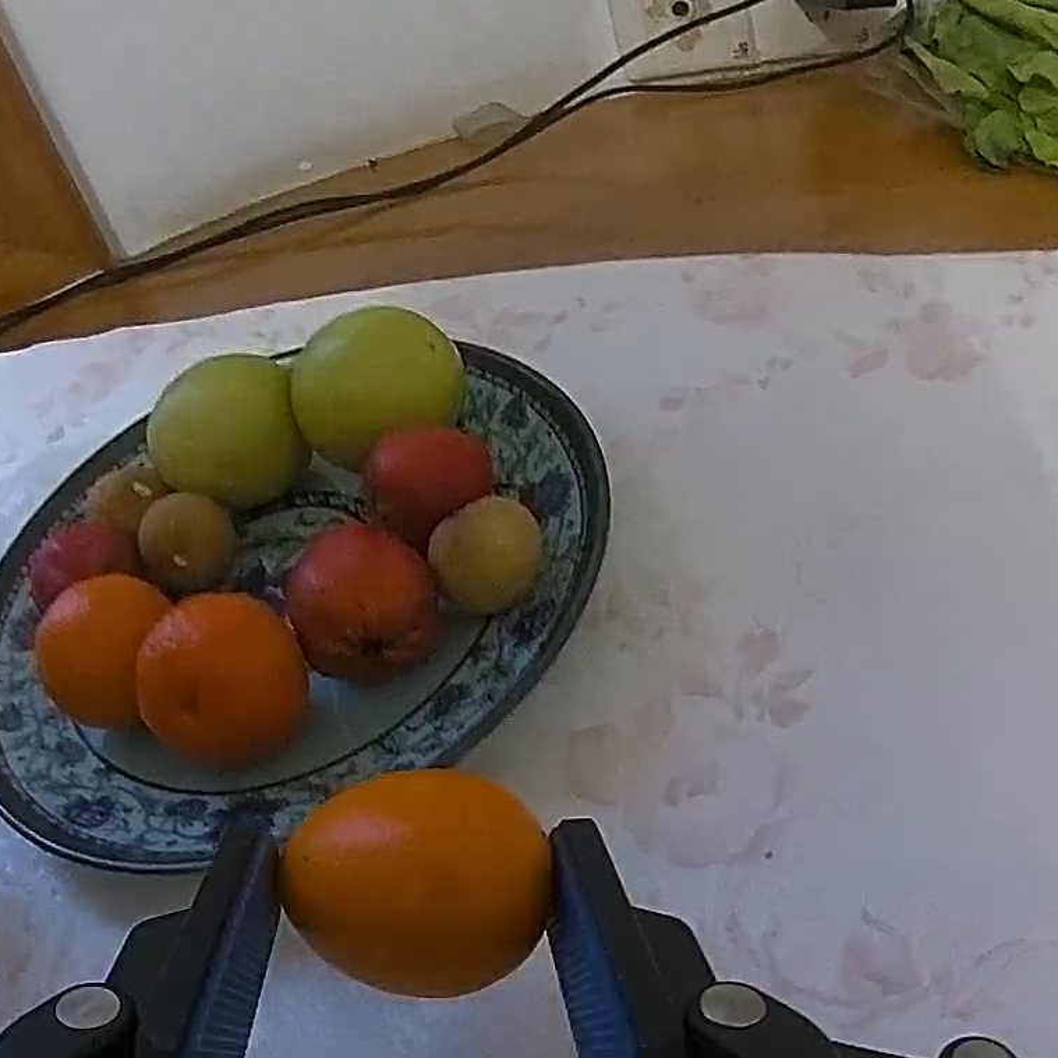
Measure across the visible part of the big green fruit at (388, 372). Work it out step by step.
True size: about 4.4 cm
Edge pixels: (295, 420), (450, 341)
Size in the image = sqrt((450 - 295)^2 + (420 - 341)^2) = 174 px
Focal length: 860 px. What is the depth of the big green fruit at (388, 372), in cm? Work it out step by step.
Depth = focal length * true size / size in the image = 860 * 4.4 / 174 = 21.7 cm
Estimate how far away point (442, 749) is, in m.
0.158
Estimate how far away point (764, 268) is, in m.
0.262
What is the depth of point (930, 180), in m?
0.291
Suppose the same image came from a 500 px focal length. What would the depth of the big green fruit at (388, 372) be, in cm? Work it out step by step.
Depth = focal length * true size / size in the image = 500 * 4.4 / 174 = 12.6 cm
